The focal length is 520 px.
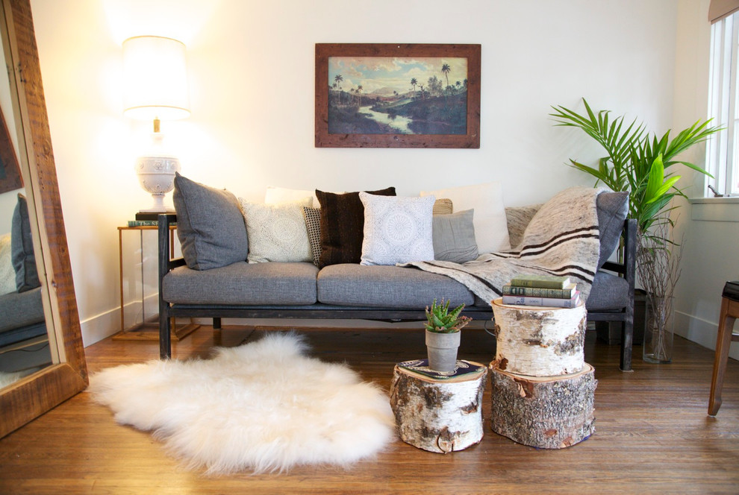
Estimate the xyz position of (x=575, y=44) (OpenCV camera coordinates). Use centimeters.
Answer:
(137, -135, 344)

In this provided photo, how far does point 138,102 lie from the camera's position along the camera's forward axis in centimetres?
316

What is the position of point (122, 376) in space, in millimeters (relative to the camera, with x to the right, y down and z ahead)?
(-1075, 564, 2250)

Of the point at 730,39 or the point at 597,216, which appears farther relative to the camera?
the point at 730,39

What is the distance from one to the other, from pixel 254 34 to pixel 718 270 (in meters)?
3.22

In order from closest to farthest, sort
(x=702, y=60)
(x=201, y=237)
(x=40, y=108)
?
1. (x=40, y=108)
2. (x=201, y=237)
3. (x=702, y=60)

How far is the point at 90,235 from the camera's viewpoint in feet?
10.0

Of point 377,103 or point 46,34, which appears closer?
point 46,34

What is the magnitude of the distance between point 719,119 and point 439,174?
168 cm

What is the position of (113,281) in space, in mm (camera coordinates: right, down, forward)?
(-1632, 216, 3287)

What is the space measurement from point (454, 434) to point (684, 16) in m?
3.20

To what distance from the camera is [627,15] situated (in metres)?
3.41

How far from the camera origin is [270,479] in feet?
4.84

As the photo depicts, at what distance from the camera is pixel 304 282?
2.49 meters

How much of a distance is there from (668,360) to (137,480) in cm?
251

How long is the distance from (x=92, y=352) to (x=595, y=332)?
3.08m

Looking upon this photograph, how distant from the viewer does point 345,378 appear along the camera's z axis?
2.24 metres

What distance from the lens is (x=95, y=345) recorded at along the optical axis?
116 inches

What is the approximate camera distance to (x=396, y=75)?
3469mm

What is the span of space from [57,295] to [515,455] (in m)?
1.88

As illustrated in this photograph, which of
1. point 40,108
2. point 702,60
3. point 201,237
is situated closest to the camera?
point 40,108

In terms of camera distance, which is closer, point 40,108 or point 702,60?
point 40,108

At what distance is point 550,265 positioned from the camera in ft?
8.60
